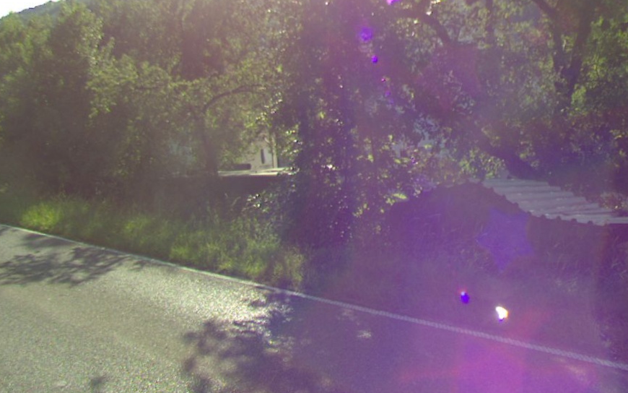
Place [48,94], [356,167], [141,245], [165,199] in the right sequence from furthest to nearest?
1. [48,94]
2. [165,199]
3. [356,167]
4. [141,245]

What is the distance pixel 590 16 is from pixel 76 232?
28.5 ft

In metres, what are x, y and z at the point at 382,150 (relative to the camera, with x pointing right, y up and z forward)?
(0.99, 0.63, 10.14)

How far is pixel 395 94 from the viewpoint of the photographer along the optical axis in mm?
8667

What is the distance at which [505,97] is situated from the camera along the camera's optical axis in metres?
9.98

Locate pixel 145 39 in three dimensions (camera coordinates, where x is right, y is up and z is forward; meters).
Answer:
(-5.36, 4.94, 23.60)

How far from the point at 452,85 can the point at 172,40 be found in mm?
14480

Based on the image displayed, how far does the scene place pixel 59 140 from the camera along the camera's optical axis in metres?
17.5

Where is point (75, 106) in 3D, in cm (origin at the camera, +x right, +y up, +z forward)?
(-569, 214, 1799)

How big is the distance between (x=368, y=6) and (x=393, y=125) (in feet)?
5.23

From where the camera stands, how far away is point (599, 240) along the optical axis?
797 centimetres

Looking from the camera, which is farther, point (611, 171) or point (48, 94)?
point (48, 94)

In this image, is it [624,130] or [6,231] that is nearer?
[624,130]

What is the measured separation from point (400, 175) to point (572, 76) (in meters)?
3.85

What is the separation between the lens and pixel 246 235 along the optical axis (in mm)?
10675

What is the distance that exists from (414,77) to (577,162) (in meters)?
3.26

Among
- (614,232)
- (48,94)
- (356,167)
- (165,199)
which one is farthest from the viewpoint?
(48,94)

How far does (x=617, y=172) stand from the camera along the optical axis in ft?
32.1

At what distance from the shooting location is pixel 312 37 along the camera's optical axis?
8970 millimetres

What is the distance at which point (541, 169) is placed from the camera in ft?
35.4

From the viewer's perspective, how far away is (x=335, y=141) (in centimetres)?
1007

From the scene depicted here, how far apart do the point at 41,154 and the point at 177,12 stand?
6338mm

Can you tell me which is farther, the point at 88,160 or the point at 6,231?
the point at 88,160
